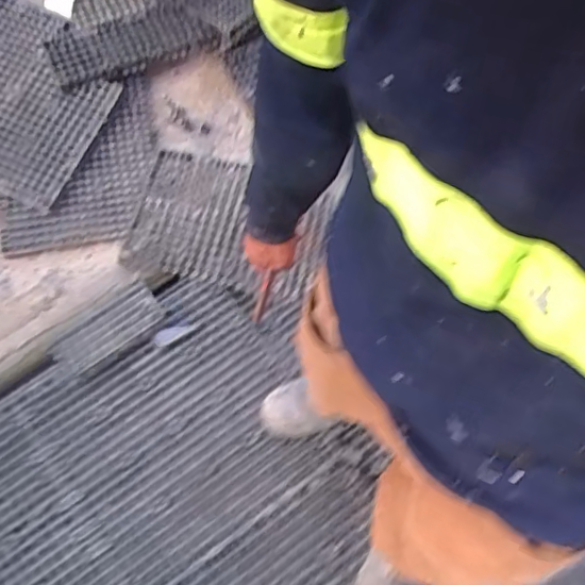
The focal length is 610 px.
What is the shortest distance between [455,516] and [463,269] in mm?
362

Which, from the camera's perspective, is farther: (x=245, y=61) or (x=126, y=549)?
(x=245, y=61)

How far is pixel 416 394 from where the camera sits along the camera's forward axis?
0.417 meters

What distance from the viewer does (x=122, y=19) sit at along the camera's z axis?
4.775 ft

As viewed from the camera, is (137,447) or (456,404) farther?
(137,447)

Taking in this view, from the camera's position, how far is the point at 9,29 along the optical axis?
1459mm

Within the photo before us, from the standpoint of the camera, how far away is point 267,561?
1.183 meters

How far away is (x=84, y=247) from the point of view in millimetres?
1400

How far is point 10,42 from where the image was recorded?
144.3cm

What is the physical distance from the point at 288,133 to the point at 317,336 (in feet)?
0.657

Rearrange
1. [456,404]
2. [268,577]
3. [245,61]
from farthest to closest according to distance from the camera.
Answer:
[245,61], [268,577], [456,404]

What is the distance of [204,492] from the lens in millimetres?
1216

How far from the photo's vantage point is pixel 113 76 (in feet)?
4.698

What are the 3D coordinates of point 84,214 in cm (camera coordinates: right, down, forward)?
(-48.3, -18.2, 142.7)

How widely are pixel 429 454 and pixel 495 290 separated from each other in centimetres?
23.6

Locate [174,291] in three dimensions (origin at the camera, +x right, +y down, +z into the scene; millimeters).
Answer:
(-252, -1, 1315)

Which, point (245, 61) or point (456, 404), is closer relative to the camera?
point (456, 404)

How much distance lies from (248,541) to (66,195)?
86.4 cm

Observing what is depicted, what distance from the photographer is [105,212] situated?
1.429m

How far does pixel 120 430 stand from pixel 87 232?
466 millimetres

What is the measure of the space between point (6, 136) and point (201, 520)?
972 millimetres

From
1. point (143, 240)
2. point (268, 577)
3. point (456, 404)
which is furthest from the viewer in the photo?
point (143, 240)

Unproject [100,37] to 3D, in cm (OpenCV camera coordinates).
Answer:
(-44.8, -59.4, 143.1)
